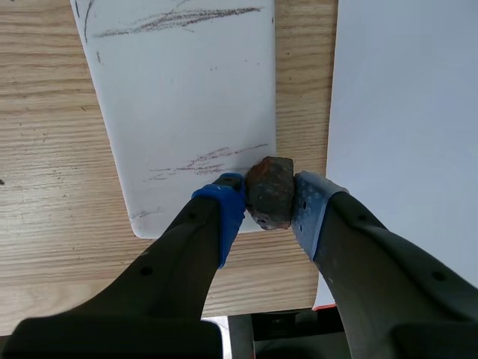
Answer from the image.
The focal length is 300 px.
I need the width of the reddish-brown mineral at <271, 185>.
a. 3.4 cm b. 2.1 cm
b
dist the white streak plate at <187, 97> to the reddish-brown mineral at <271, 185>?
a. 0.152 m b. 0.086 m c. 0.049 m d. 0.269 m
c
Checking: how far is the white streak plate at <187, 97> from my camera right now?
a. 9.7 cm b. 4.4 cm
a
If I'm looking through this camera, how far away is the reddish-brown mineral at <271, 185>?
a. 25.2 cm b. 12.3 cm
b
